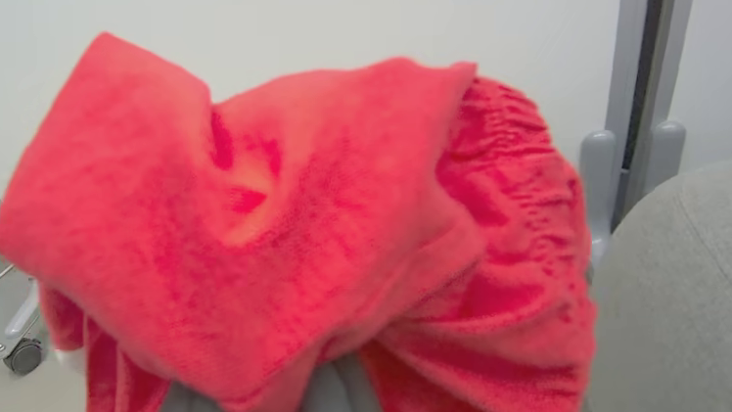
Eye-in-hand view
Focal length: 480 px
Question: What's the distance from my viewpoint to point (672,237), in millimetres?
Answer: 383 millimetres.

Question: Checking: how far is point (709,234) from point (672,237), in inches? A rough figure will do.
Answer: 1 inch.

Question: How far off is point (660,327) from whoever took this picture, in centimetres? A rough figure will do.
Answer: 36 centimetres.

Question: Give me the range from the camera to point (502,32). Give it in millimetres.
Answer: 612 millimetres.

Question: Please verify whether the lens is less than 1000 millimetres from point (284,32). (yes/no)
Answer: Yes.

